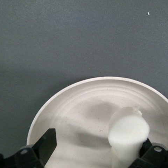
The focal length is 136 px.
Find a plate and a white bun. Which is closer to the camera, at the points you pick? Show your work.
Plate: at (79, 108), depth ≈ 18.0 cm
White bun: at (127, 133), depth ≈ 12.0 cm
Comparison: 12.0 < 18.0
Closer to the camera: white bun
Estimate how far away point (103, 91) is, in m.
0.175
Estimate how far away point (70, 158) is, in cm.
19.3
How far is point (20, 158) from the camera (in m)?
0.099
